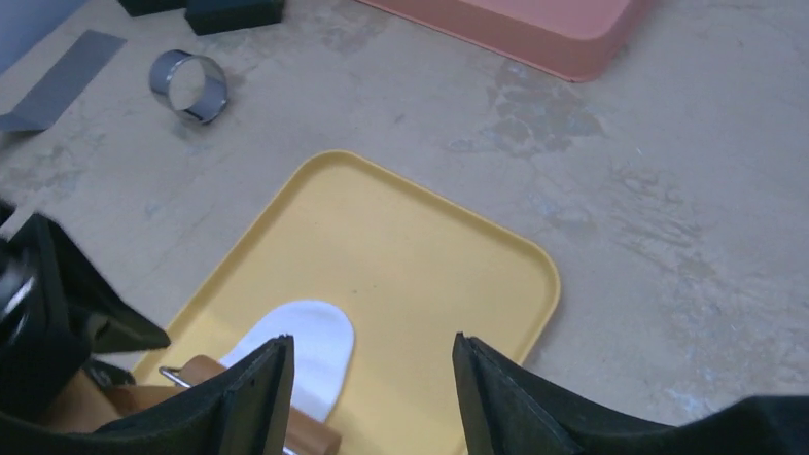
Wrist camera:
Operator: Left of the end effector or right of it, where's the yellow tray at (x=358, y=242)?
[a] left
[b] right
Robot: a
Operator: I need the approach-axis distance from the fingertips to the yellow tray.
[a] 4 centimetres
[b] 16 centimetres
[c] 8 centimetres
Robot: b
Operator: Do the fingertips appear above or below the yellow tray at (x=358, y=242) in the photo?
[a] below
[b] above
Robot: a
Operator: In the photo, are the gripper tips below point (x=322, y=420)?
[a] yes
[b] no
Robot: b
